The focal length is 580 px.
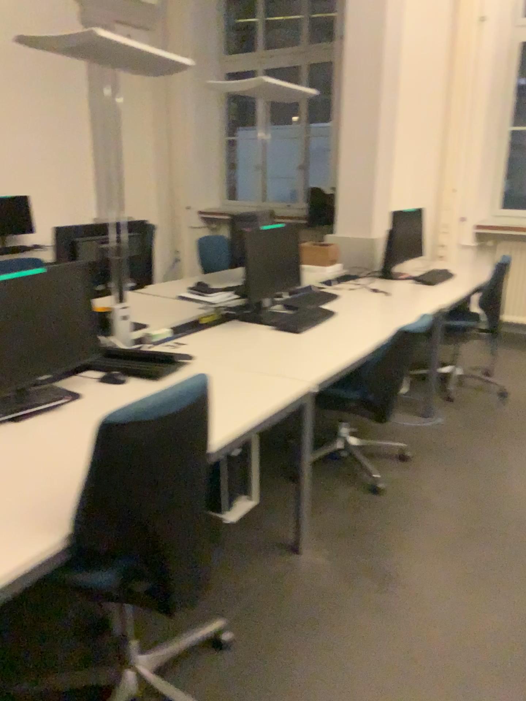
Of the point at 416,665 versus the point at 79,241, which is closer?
the point at 416,665

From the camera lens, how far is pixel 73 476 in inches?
58.1

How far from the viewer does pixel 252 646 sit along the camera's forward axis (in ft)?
6.12

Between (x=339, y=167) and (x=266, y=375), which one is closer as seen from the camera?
(x=266, y=375)

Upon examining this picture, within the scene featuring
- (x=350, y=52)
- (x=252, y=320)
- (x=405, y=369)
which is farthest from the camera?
(x=350, y=52)

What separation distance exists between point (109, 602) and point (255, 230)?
2.03 metres

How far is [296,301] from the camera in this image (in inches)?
132

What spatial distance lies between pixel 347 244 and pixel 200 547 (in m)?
3.02

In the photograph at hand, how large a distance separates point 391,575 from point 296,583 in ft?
1.21

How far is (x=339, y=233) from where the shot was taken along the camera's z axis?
479cm

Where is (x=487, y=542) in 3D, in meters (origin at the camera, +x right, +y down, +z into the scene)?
(0.94, 0.83, 2.39)

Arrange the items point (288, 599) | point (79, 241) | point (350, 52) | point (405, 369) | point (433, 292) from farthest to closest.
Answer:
point (350, 52) > point (405, 369) > point (433, 292) > point (79, 241) > point (288, 599)

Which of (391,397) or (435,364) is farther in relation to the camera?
(435,364)

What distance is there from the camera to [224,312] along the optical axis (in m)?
3.11

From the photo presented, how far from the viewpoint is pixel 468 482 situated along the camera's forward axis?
2.86m

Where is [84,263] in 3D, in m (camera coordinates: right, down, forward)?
(-0.71, -0.32, 2.31)

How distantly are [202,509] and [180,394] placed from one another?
121cm

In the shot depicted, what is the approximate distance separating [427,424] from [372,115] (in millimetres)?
2511

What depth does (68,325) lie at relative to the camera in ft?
6.80

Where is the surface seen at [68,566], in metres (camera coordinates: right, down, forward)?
(-0.49, 0.57, 1.47)

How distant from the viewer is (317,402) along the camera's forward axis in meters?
3.31

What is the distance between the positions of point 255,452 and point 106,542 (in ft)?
3.74

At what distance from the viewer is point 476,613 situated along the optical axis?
6.62ft
